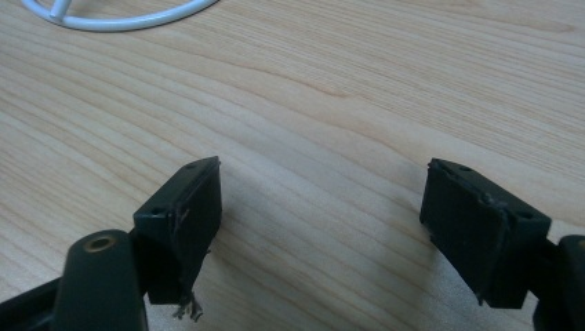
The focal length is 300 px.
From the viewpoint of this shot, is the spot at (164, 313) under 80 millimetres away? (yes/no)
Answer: No
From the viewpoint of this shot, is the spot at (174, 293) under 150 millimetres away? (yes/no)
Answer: Yes
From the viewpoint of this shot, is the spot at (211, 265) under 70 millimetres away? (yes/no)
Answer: No
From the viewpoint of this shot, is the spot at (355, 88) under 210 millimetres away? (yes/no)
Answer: Yes
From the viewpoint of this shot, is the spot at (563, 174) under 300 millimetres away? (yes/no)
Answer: Yes
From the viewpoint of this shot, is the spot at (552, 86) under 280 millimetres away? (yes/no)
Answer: Yes
